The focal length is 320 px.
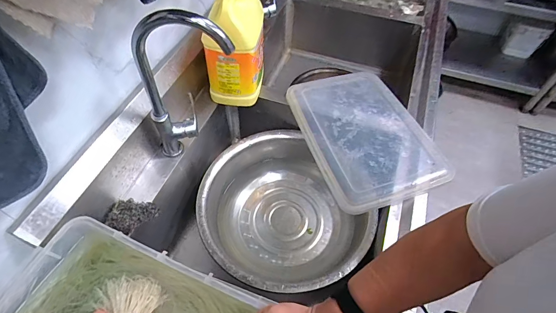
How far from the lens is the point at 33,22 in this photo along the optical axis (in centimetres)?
41.5

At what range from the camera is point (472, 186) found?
185.3 cm

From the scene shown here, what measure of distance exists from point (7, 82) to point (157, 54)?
1.493 ft

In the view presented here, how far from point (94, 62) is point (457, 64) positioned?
222.0 cm

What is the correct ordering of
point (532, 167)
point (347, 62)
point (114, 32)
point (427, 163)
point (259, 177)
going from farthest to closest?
point (532, 167), point (347, 62), point (259, 177), point (427, 163), point (114, 32)

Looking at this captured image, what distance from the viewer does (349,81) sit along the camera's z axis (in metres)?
0.997

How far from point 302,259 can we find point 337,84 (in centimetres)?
51.6

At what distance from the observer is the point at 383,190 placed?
755mm

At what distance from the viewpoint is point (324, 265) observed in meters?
0.868

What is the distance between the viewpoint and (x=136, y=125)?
2.418 feet

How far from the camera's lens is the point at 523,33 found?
7.028 ft

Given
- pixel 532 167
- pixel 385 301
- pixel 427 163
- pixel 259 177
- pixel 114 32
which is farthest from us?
pixel 532 167

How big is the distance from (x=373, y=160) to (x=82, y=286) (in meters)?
0.656

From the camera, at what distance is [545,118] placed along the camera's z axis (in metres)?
2.092

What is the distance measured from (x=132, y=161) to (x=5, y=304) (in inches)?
13.73

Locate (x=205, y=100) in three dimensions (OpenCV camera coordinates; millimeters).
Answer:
(-214, -165, 963)

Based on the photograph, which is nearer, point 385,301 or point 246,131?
point 385,301

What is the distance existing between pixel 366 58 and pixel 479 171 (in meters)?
1.081

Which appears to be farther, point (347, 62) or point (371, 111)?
point (347, 62)

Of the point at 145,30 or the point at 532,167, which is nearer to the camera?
the point at 145,30

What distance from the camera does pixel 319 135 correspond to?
0.855 metres

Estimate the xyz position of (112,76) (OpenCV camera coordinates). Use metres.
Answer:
(-0.344, -0.166, 0.675)

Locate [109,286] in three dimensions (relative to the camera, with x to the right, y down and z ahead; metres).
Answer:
(-0.253, 0.195, 0.489)
